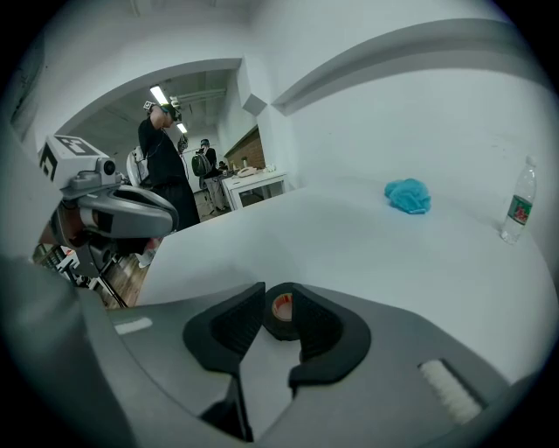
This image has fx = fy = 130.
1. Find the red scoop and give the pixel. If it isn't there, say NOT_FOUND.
NOT_FOUND
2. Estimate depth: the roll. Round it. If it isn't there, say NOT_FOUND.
About 14 cm from the camera.
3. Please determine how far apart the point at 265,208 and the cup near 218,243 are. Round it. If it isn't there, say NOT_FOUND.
NOT_FOUND
